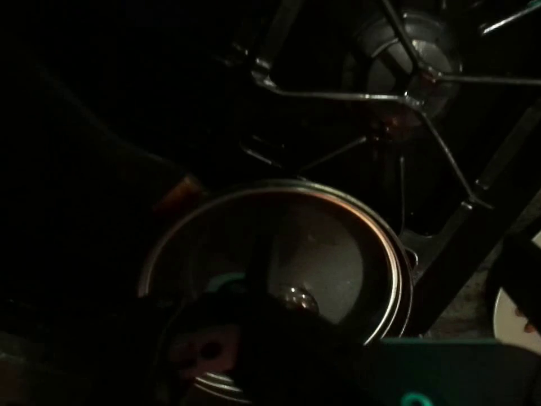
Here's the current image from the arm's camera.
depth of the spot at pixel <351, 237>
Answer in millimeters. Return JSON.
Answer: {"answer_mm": 309}
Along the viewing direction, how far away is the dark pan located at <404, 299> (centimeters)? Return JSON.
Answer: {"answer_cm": 30.4}
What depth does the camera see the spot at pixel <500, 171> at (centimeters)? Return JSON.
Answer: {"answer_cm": 33.8}
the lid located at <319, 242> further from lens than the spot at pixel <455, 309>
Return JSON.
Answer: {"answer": false}
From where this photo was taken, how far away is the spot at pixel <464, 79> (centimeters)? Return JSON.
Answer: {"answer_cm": 27.8}
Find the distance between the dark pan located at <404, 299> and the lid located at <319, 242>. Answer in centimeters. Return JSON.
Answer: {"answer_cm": 7.7}
